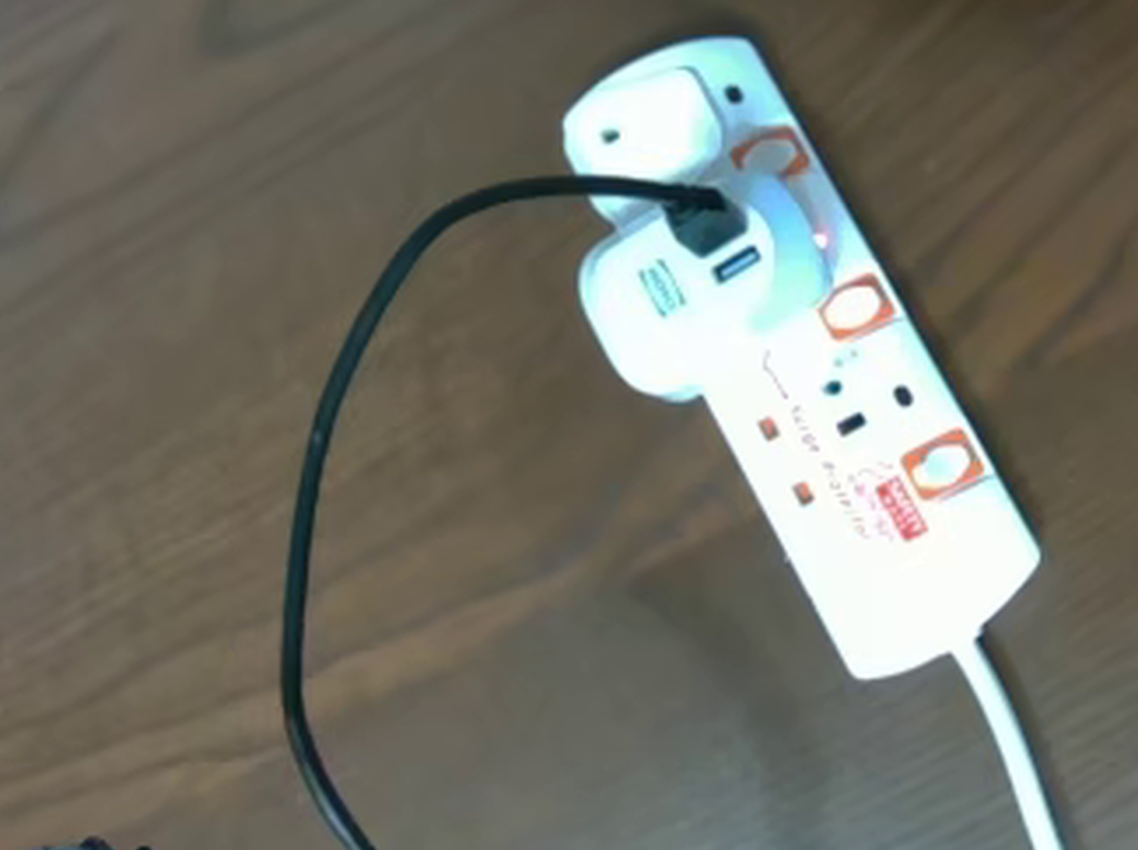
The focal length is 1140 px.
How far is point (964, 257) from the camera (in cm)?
35.6
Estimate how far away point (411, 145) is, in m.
0.409
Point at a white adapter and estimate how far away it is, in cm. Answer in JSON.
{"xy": [751, 316], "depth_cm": 31.5}
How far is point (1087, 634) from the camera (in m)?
0.342
